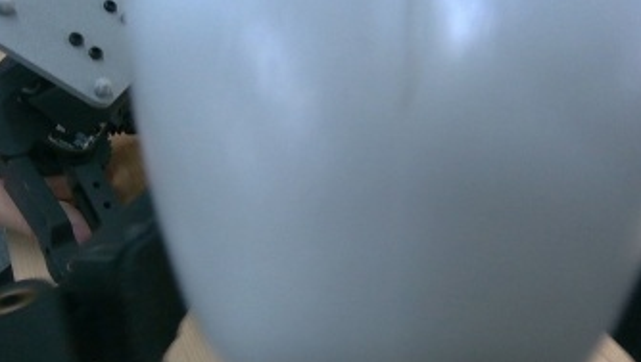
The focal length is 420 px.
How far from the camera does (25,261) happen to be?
0.240 m

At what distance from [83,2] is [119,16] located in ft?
0.040

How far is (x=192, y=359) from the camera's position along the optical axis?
20.4 cm

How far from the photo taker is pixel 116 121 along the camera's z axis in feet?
0.647

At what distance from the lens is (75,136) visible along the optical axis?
18.5 cm

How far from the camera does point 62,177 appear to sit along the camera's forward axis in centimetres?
18.7

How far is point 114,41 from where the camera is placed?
0.515 feet

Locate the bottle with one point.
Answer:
(417, 165)

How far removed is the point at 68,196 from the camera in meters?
0.190

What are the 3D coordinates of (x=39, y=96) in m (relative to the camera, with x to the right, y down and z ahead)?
(-0.111, -0.034, 0.169)

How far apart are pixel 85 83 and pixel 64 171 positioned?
0.055 metres

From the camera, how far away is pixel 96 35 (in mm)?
154

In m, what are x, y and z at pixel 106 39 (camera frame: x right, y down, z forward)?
(-0.079, -0.053, 0.156)
